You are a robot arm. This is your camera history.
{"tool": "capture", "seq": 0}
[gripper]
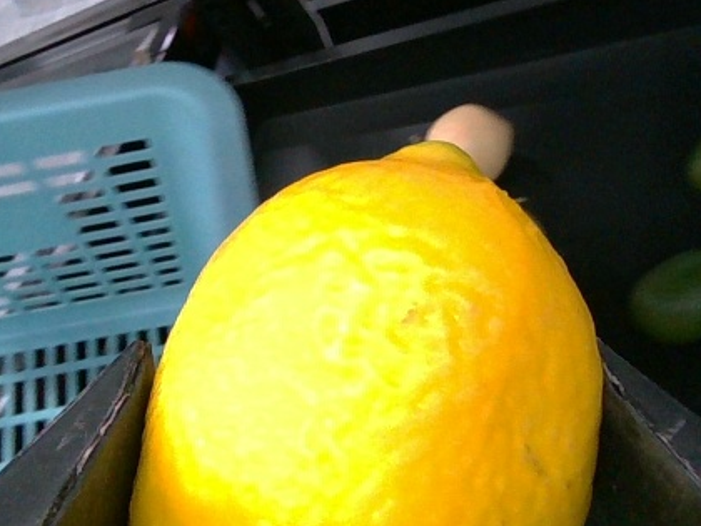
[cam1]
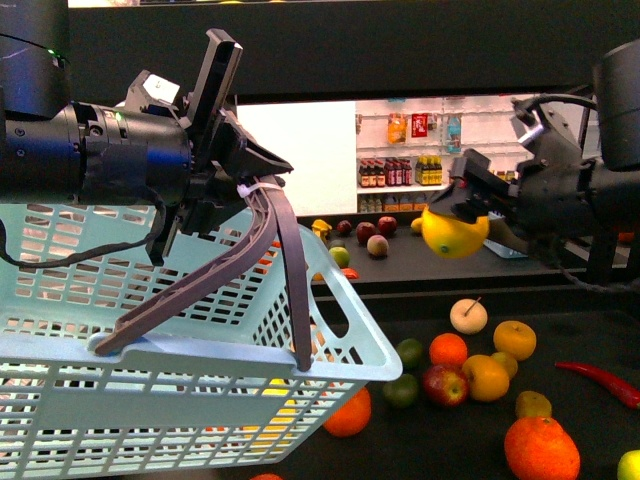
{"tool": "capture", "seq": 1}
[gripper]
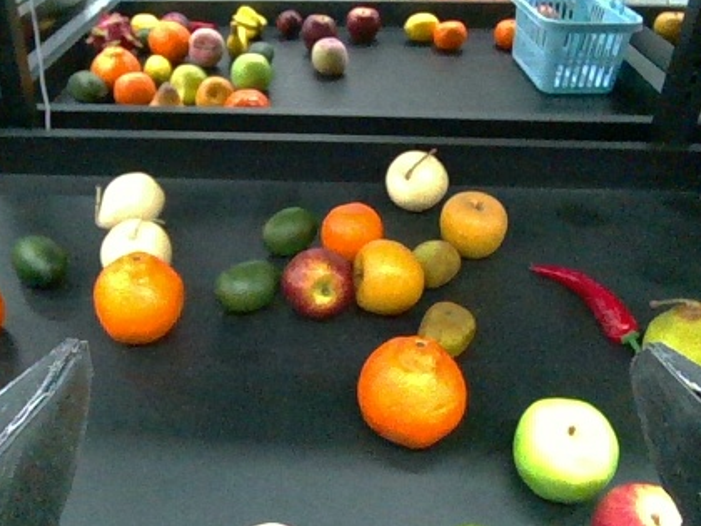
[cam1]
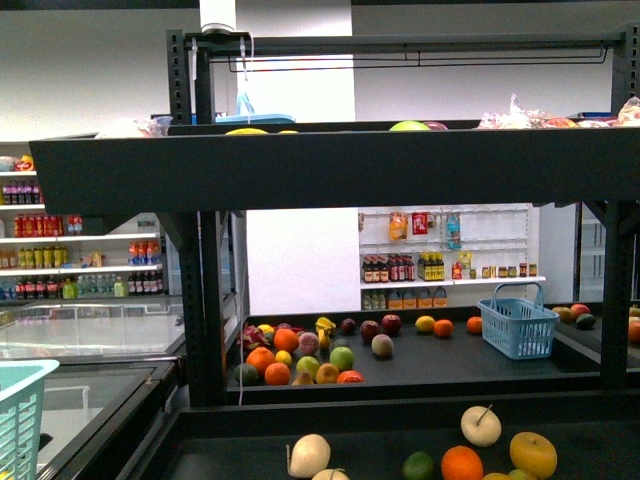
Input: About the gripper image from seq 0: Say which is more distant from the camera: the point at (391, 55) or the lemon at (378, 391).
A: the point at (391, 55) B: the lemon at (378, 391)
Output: A
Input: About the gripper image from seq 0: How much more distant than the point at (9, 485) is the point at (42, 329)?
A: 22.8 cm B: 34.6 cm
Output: B
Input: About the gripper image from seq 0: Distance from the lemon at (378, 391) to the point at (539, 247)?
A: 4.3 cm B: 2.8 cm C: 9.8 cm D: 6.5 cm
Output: B
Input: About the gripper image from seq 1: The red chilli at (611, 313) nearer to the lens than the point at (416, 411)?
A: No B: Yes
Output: A
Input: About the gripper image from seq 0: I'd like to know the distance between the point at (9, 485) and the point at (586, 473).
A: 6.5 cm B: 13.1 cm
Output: A
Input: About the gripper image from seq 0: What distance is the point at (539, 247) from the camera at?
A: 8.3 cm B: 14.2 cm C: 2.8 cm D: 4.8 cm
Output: A
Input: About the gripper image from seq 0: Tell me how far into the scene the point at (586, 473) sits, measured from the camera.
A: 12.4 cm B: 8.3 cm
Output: B
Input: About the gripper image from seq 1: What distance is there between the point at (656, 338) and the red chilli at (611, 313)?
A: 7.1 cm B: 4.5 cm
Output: A
